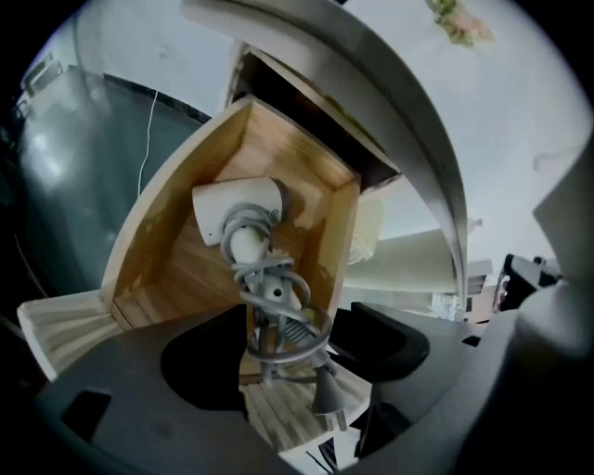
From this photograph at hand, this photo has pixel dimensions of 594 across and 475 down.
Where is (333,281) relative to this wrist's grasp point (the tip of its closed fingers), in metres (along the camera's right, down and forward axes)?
(0.033, 0.001, 0.053)

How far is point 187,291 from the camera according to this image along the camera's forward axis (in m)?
0.15

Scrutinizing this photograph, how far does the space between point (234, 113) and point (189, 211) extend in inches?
5.60

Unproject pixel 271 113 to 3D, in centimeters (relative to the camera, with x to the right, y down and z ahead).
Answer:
(-3.9, -17.0, 15.5)

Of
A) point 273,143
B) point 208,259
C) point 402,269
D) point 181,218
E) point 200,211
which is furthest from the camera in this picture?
point 402,269

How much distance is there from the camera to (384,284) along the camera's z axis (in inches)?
25.02

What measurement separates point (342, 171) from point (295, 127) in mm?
99

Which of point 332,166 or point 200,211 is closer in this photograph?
point 200,211

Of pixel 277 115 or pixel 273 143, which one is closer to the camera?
pixel 277 115

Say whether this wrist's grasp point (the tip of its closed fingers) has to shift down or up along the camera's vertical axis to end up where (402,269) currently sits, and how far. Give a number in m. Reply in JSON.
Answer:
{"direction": "down", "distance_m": 0.092}

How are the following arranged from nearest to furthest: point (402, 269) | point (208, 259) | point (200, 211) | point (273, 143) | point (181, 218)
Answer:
point (200, 211) → point (181, 218) → point (208, 259) → point (273, 143) → point (402, 269)

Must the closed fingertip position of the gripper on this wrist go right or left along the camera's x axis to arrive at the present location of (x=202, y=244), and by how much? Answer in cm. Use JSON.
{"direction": "left", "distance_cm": 14.5}

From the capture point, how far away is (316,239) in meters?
0.23

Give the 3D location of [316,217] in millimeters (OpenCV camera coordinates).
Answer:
(33, -36, 263)

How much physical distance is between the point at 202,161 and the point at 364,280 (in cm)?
82.7

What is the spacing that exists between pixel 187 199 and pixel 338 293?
0.22 m

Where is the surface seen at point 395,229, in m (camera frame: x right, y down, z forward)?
(0.444, -0.033, 0.575)

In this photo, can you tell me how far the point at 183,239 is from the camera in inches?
6.43

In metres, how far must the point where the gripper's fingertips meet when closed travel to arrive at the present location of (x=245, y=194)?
0.13

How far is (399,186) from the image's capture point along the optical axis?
0.576 feet

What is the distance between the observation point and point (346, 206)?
0.664 feet

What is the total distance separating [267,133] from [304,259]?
0.21m

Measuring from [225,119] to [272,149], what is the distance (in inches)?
4.07

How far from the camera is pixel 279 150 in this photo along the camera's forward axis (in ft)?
0.70

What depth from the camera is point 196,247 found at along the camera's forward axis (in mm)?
171

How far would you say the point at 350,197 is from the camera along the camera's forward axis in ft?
0.67
